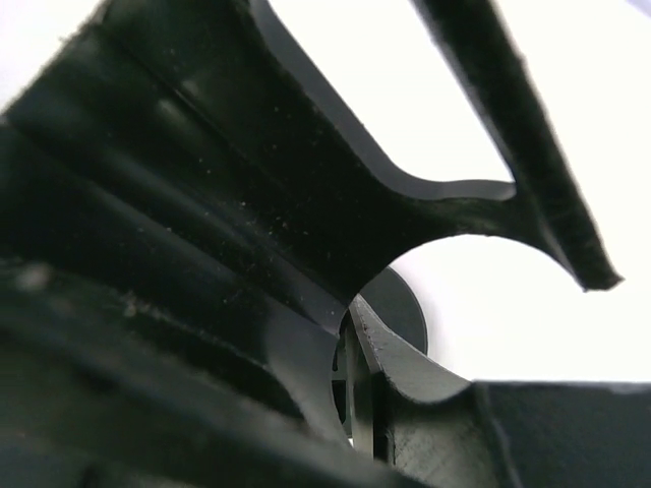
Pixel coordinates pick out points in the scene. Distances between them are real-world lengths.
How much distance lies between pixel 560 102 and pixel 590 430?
33.4 cm

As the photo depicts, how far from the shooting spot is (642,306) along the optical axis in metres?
0.262

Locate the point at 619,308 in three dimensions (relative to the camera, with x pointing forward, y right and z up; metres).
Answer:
(0.261, 0.195, -0.041)

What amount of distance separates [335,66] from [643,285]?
0.885 ft

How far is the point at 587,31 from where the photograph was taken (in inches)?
12.30

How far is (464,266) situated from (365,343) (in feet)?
0.627

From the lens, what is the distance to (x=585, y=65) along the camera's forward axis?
305 millimetres

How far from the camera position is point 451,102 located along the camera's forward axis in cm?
30.2

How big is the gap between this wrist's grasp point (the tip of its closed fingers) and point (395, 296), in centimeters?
11.7

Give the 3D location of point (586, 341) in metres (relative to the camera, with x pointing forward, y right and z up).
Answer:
(0.255, 0.169, -0.061)

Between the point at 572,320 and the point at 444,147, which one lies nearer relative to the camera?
the point at 572,320

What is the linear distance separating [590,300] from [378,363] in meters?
0.243

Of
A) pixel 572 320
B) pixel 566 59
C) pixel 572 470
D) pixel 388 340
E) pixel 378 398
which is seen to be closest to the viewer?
pixel 572 470

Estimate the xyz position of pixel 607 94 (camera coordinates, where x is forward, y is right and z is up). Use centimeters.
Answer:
(29.9, 21.4, 11.6)

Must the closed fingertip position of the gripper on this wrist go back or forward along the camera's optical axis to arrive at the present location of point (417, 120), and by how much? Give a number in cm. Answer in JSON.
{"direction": "forward", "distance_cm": 15.0}

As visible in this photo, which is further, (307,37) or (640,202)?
(307,37)

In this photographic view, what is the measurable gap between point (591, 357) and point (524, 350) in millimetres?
43

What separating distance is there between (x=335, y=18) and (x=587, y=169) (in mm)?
225

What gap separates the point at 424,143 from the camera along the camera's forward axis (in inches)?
11.60

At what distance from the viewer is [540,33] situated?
31.3 centimetres

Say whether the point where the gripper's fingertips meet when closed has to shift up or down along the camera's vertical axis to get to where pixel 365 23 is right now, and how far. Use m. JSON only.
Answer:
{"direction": "up", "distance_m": 0.199}

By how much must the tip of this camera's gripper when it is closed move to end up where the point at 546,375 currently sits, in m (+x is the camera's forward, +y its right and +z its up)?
(0.101, 0.144, -0.061)

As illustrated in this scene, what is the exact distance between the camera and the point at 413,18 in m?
0.319

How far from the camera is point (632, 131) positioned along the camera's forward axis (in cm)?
29.1

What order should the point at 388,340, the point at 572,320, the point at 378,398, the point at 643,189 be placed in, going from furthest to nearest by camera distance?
1. the point at 643,189
2. the point at 572,320
3. the point at 388,340
4. the point at 378,398

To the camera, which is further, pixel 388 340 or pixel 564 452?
pixel 388 340

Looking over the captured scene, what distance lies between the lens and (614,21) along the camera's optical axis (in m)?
0.313
